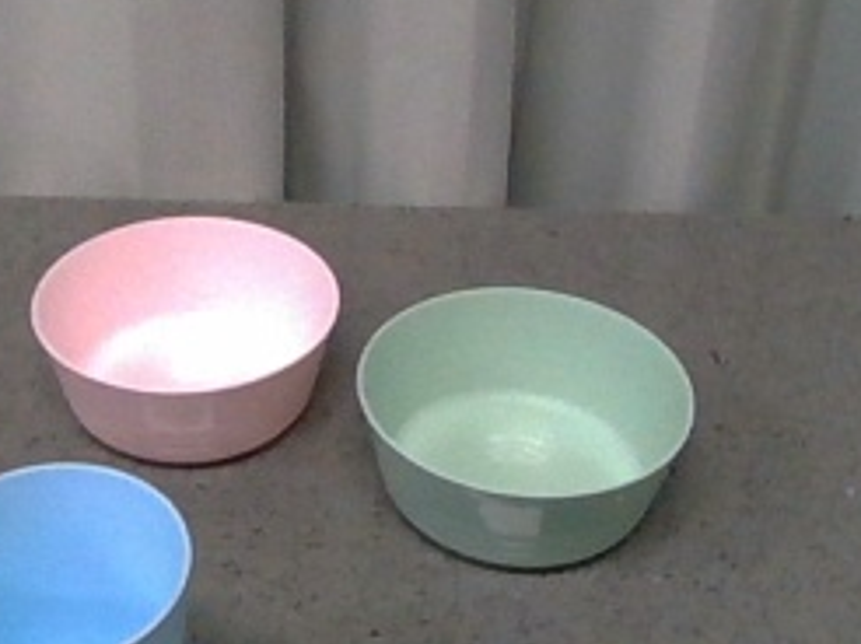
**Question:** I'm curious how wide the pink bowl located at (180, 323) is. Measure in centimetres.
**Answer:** Roughly 11.2 centimetres.

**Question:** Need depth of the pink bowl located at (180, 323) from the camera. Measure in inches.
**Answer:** Roughly 23.6 inches.

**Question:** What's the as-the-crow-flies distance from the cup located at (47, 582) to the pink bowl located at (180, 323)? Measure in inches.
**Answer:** Roughly 7.8 inches.

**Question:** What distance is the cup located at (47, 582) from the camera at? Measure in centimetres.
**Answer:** Roughly 41.5 centimetres.

